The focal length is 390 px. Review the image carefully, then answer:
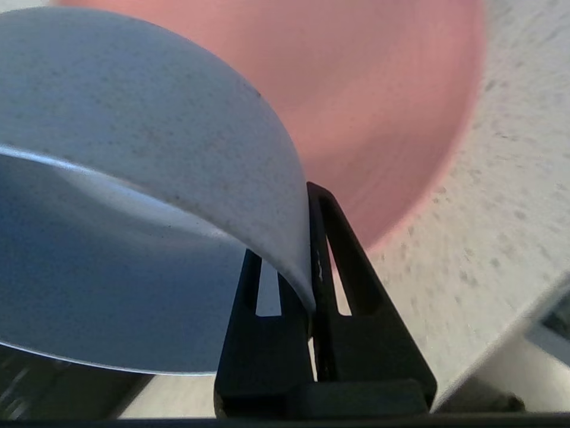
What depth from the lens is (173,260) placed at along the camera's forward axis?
0.171 metres

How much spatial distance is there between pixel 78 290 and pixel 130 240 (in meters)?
0.030

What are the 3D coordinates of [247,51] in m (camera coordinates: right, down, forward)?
(-0.020, -0.085, 0.202)

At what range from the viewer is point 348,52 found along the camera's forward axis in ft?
0.624

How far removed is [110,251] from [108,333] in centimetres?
3.6

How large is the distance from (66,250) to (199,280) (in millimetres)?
58

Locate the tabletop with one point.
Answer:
(543, 155)

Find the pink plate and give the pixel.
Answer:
[365, 107]

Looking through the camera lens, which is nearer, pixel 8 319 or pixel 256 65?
pixel 8 319

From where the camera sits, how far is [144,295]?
0.540 ft

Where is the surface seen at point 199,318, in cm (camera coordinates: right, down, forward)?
(-3.7, 4.5, 16.1)

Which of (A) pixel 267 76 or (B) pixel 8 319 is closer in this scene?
(B) pixel 8 319

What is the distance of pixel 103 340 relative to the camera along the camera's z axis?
15.2 cm

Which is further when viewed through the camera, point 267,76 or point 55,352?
point 267,76

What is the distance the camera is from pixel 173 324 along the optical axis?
16.0 centimetres

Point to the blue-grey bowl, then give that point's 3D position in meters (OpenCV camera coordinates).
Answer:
(74, 196), at (-0.090, -0.007, 0.158)

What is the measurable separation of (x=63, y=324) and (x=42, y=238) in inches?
1.46

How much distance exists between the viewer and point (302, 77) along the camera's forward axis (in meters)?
0.197

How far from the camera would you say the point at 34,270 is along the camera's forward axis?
15.0 centimetres

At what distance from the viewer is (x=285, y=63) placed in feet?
0.650
